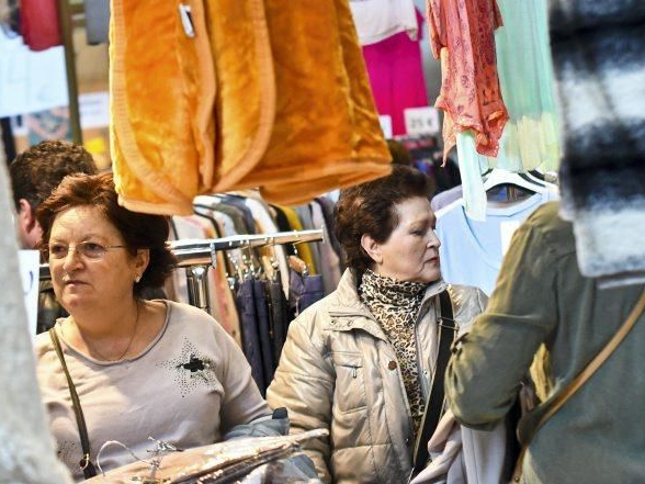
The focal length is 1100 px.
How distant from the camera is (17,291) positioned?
1156 millimetres

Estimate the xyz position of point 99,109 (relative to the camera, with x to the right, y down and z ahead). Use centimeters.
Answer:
(-114, -68, 568)

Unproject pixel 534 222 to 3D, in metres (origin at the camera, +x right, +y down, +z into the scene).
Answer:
(0.46, -0.04, 2.38)

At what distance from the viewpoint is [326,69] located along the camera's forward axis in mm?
1888

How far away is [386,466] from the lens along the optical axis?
3.56 meters

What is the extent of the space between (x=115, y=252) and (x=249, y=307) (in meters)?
0.84

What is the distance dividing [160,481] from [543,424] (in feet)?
2.79

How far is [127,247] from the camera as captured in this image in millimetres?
3245

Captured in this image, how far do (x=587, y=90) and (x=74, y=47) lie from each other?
12.7 feet

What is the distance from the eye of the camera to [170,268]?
11.2ft

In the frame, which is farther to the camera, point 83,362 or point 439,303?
point 439,303

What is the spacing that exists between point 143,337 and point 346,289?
36.1 inches

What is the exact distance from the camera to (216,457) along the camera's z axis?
2.41 m

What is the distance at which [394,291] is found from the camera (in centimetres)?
385

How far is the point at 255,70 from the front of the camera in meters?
1.81

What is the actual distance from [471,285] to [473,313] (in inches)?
15.3

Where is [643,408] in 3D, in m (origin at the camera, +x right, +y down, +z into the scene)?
(0.69, 0.36, 2.36)

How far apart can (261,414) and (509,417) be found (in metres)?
0.77

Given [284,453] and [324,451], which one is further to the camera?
[324,451]

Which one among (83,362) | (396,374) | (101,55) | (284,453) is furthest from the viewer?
(101,55)

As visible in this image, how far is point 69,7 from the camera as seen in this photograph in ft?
16.1

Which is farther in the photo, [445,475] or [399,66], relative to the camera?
[399,66]

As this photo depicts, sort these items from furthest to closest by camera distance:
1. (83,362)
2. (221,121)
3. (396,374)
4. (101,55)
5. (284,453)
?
(101,55), (396,374), (83,362), (284,453), (221,121)
